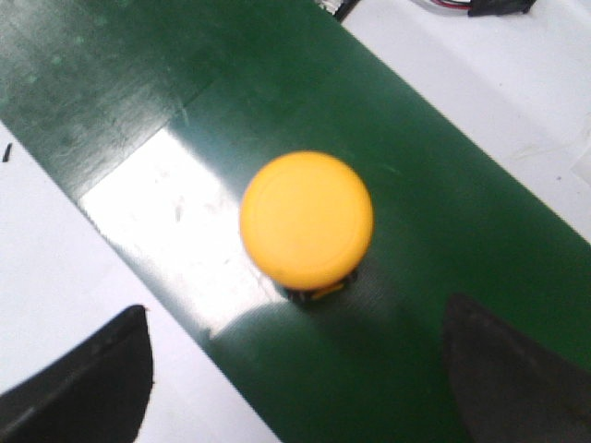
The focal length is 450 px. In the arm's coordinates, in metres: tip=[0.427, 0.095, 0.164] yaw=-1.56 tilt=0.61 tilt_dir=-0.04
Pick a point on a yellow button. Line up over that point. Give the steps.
Yellow button: pixel (307, 214)
Where the gripper would land: (296, 333)
Error right in the image ≈ 0.001 m
Error up in the image ≈ 0.031 m
Image right, in the arm's axes = (cos(yaw), sin(yaw)) = (cos(-1.56), sin(-1.56)) = (0.011, -1.000)
Image up, in the arm's axes = (-sin(yaw), cos(yaw)) = (1.000, 0.011)
Move = error right × image right + error up × image up = 0.001 × (0.011, -1.000) + 0.031 × (1.000, 0.011) = (0.031, -0.001) m
New position = tip + move = (0.427, 0.095) + (0.031, -0.001) = (0.458, 0.094) m
Length of the move = √(0.031² + (-0.001)²) = 0.031 m
Lined up to begin with (within 0.02 m)? 0.031 ≥ 0.02, so no
